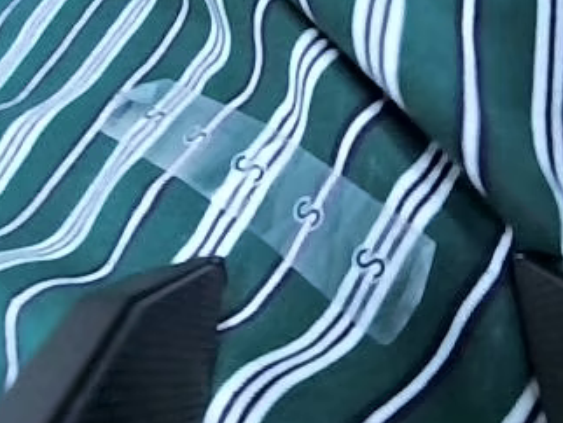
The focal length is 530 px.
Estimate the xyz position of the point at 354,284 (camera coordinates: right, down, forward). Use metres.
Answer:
(0.015, 0.015, 0.107)

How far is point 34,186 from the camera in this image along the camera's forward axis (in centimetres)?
15.7

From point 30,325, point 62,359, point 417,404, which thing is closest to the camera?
point 62,359

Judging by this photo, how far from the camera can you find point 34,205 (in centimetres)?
15.3

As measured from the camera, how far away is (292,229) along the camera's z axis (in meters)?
0.116

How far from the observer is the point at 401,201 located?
0.105 metres

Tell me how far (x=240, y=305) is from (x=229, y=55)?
6.5 cm

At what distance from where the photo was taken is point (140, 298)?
0.234 feet

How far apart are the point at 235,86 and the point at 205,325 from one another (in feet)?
0.224

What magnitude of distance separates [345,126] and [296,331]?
0.146ft

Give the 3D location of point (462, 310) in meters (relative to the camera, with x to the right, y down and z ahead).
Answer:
(0.034, 0.018, 0.095)

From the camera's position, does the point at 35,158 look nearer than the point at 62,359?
No

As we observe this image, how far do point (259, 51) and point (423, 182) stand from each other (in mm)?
55

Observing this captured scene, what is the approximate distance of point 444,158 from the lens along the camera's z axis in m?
0.102

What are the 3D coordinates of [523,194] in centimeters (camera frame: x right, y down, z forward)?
(4.2, -0.3, 9.0)

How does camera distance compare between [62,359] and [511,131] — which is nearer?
[62,359]

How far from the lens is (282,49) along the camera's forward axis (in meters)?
0.127

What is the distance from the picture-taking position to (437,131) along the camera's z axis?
0.105 metres

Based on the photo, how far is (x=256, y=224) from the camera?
0.121m

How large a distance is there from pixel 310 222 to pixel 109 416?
62mm

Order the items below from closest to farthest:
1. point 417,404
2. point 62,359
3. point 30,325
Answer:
point 62,359
point 417,404
point 30,325

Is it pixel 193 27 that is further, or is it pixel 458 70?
pixel 193 27

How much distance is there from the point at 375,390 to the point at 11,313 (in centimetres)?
8.8
